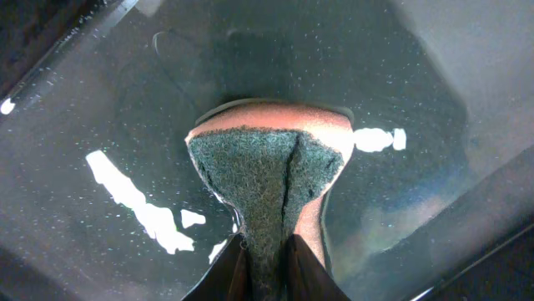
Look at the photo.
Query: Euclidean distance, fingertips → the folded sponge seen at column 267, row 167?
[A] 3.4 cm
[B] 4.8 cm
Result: A
